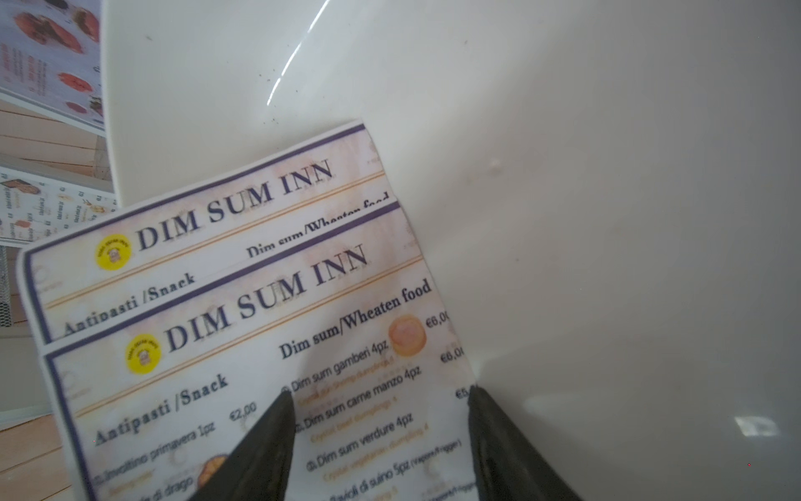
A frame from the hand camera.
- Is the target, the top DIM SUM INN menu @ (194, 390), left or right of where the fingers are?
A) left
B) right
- A
